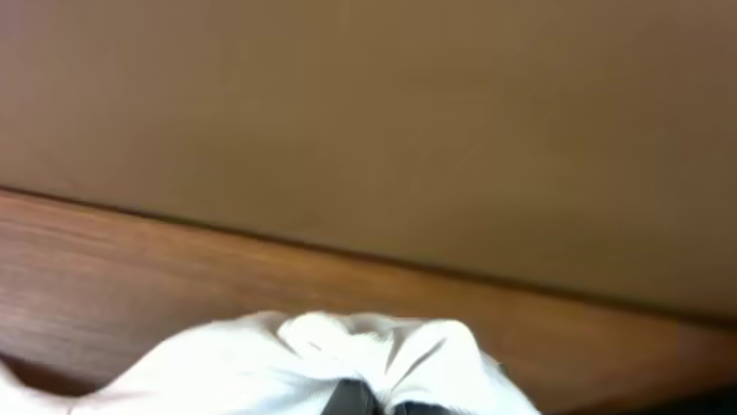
**Question:** How far does the camera sit from pixel x=341, y=392?
**Answer:** Roughly 75 mm.

**Question:** Not the pixel distance, the real one: how far is pixel x=661, y=50 from pixel x=341, y=392?
**Answer:** Roughly 149 mm.

**Question:** Determine whether pixel x=526, y=150 or pixel x=661, y=50 is closer to the camera.
**Answer:** Pixel x=661, y=50.

**Question:** Estimate the camera's range to pixel x=710, y=88.
**Answer:** Roughly 159 mm.

**Question:** Checking: how far is pixel x=32, y=233 from my camera right now?
**Answer:** Roughly 312 mm.

**Question:** Q: distance between pixel x=517, y=123 and pixel x=618, y=191?
**Answer:** Roughly 69 mm.

